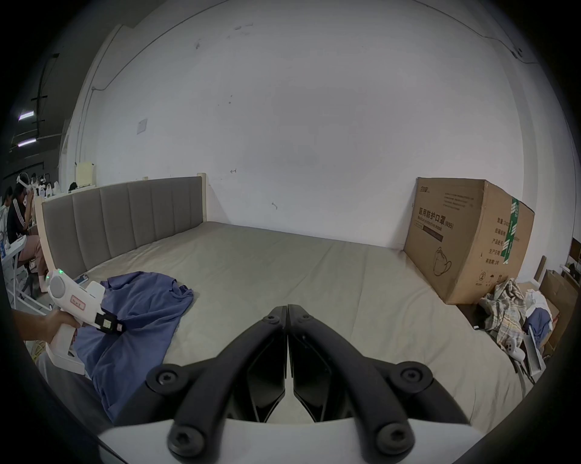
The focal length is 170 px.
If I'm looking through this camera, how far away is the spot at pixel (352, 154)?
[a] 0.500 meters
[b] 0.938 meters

b

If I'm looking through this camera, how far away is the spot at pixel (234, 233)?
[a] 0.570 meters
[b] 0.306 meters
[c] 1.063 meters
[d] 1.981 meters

c

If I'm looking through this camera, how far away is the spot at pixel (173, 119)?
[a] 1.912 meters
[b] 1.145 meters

b

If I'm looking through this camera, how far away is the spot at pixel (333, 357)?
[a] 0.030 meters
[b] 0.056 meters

b

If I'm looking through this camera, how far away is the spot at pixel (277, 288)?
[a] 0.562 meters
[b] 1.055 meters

a

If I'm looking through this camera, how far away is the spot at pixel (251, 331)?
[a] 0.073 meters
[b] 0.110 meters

a

